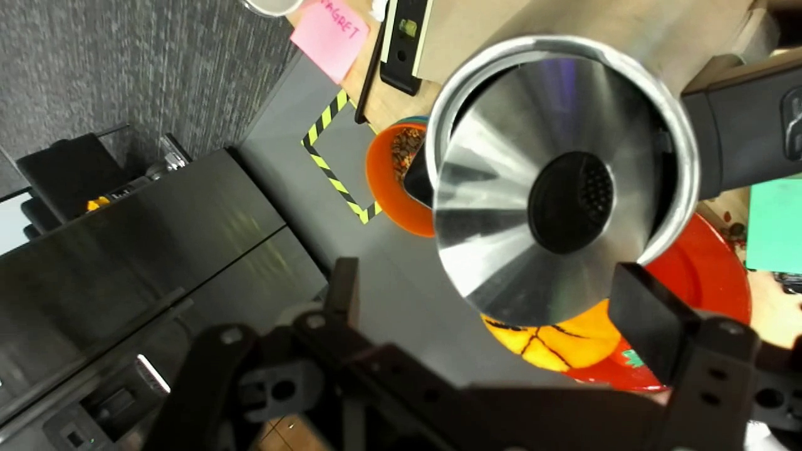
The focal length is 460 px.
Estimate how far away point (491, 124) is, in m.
0.163
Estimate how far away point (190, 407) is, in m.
0.083
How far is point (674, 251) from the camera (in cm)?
39.6
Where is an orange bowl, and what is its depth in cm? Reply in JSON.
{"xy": [408, 213], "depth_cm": 49.7}
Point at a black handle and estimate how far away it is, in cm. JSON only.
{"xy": [742, 102], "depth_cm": 15.9}
